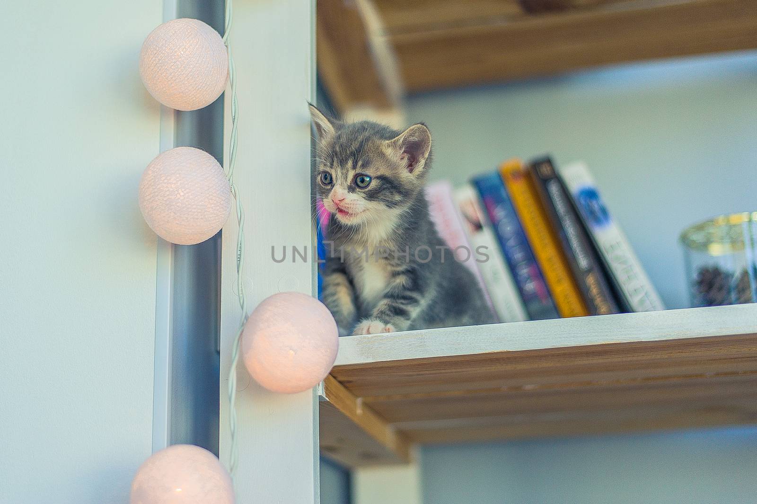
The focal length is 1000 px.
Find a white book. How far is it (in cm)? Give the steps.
Pixel: (611, 241)
Endpoints: (567, 164), (649, 311)
Size in the image = √((649 - 567)² + (311 - 164)²) = 168 px
Physical size ≈ 18.5 cm
Distance = focal length × physical size / size in the image = 1000 × 18.5 / 168 = 110.1 cm
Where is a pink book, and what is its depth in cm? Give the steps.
Pixel: (453, 227)
Endpoints: (431, 184), (492, 309)
Size in the image = √((492 - 431)² + (309 - 184)²) = 139 px
Physical size ≈ 16.2 cm
Distance = focal length × physical size / size in the image = 1000 × 16.2 / 139 = 116.5 cm
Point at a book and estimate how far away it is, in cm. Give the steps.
Pixel: (543, 240)
Endpoints: (509, 161), (575, 315)
Size in the image = √((575 - 509)² + (315 - 161)²) = 168 px
Physical size ≈ 18.8 cm
Distance = focal length × physical size / size in the image = 1000 × 18.8 / 168 = 111.9 cm
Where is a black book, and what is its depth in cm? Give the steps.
Pixel: (574, 239)
Endpoints: (537, 160), (607, 313)
Size in the image = √((607 - 537)² + (313 - 160)²) = 168 px
Physical size ≈ 18.4 cm
Distance = focal length × physical size / size in the image = 1000 × 18.4 / 168 = 109.5 cm
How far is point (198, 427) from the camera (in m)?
0.908
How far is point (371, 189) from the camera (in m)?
0.981
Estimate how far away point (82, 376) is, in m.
0.860
